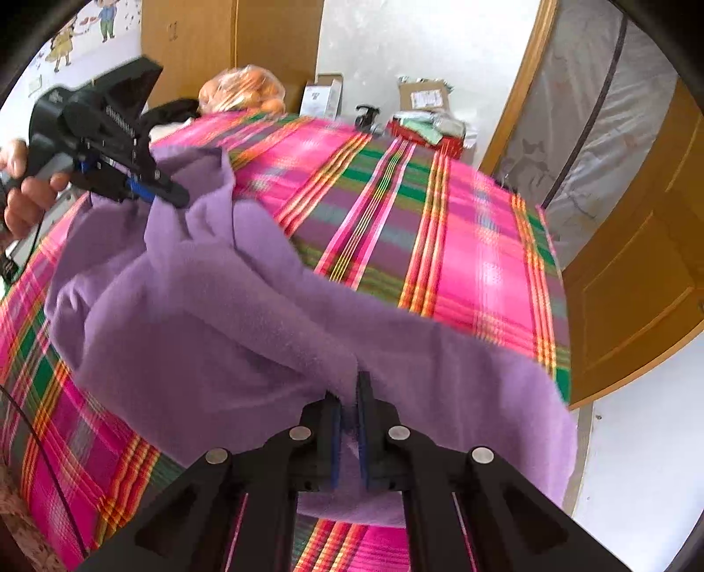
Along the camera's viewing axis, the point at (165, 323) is 15 centimetres out.
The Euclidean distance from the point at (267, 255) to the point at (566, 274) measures 187 centimetres.
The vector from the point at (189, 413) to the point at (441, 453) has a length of 14 centimetres.
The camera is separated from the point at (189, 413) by 13 centimetres.
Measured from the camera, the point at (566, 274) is 133 centimetres away.
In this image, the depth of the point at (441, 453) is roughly 7 centimetres.
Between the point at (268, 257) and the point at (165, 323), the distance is 9 centimetres.
